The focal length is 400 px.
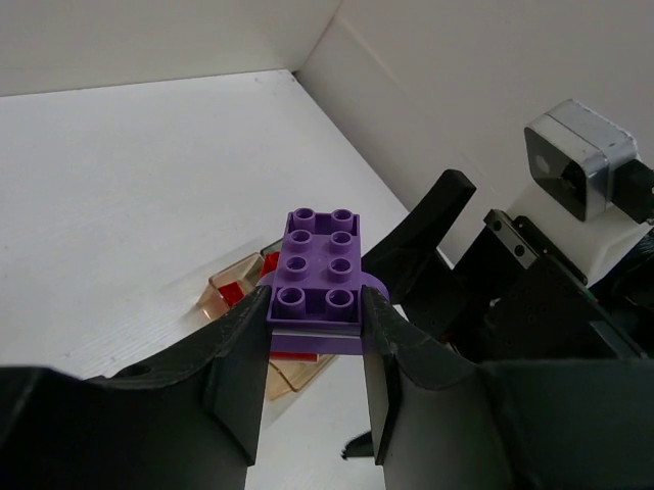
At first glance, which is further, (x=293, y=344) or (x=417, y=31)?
(x=417, y=31)

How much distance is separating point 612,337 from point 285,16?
76.0 cm

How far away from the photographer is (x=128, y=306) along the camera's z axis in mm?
446

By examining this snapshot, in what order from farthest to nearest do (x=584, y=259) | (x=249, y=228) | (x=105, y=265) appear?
(x=249, y=228)
(x=105, y=265)
(x=584, y=259)

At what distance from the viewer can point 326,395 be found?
0.524 meters

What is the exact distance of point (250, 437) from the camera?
10.7 cm

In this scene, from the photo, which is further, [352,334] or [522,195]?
[522,195]

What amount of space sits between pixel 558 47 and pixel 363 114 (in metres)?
0.387

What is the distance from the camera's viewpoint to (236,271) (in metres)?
0.485

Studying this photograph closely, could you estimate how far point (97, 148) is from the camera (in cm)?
52.4

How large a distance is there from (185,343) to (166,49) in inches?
25.26

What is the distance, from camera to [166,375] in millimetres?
69

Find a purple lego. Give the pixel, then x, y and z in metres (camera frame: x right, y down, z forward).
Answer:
(321, 267), at (-0.003, 0.006, 0.148)

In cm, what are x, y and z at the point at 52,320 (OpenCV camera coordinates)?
(-28.0, 7.0, 40.0)

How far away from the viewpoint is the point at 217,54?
0.687 meters

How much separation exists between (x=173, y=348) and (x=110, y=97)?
0.617 meters

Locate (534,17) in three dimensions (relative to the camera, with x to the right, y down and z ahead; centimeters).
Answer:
(33.1, -37.6, 63.8)

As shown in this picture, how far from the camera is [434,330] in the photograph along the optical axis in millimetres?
247
